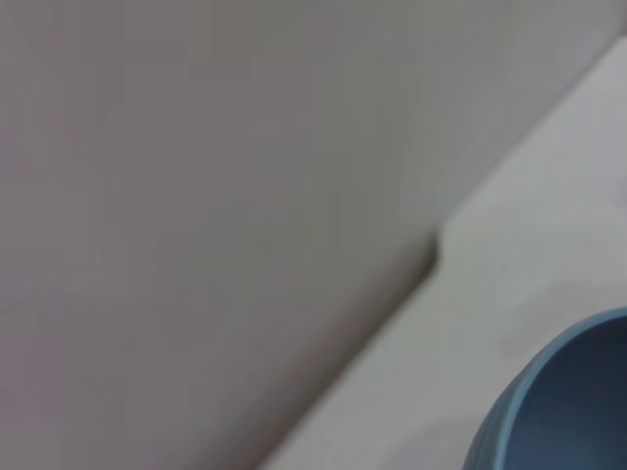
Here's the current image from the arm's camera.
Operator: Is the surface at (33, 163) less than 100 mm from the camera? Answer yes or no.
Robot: no
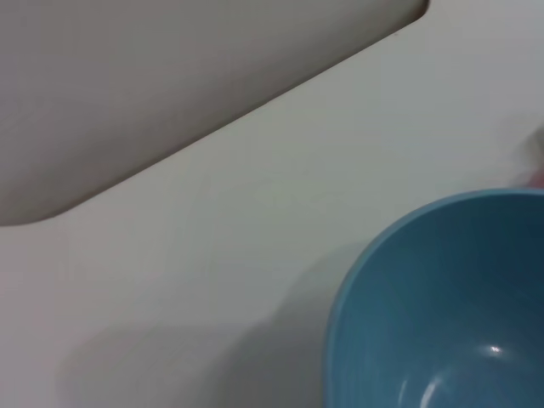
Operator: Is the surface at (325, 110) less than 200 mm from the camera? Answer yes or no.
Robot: no
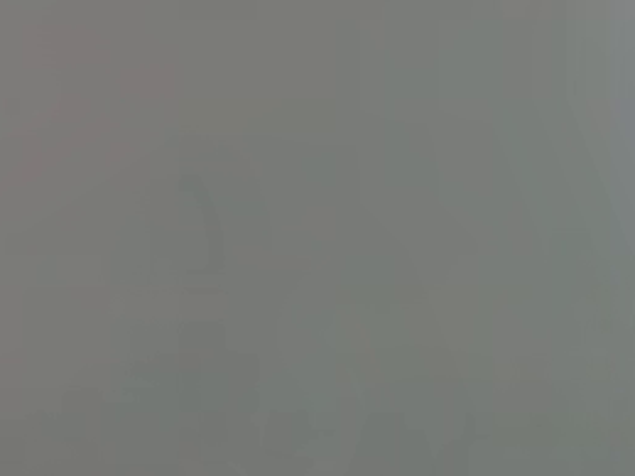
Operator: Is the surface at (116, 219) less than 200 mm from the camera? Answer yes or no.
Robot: no
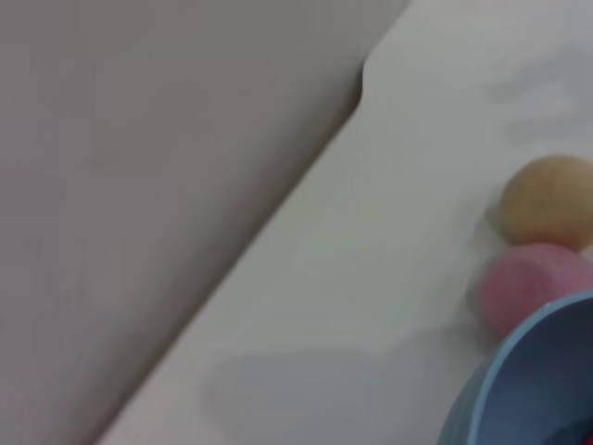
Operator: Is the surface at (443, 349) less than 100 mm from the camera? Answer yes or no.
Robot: no
